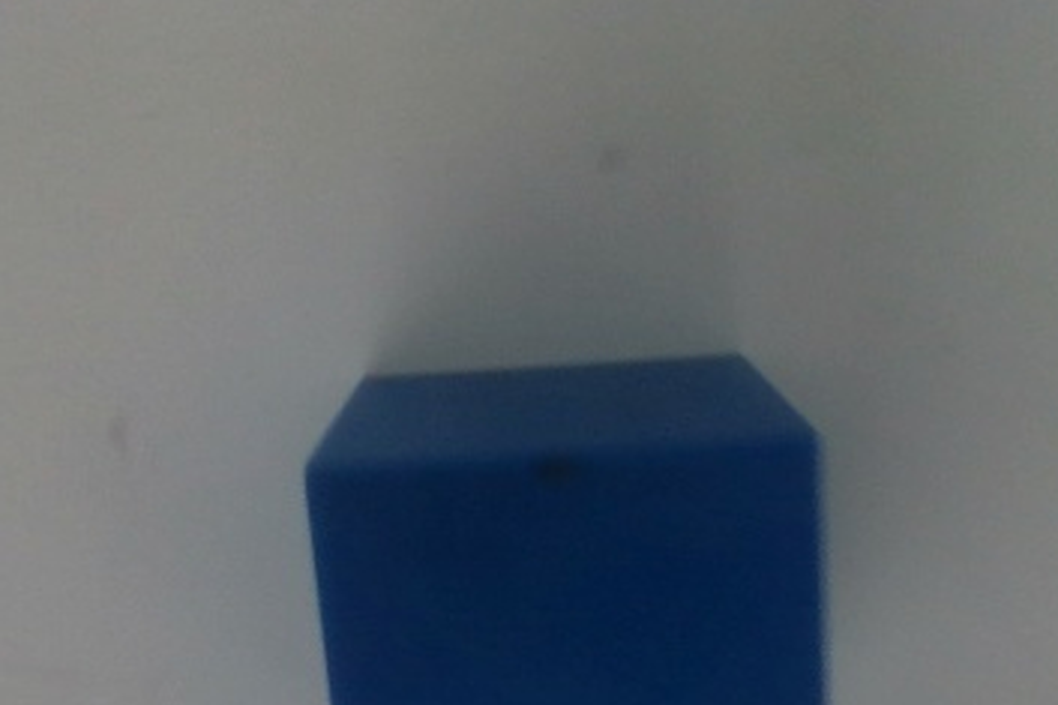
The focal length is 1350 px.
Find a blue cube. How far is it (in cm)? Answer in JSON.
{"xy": [576, 637], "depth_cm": 13.4}
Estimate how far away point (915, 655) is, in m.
0.188
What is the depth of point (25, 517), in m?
0.180
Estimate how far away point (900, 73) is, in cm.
17.0
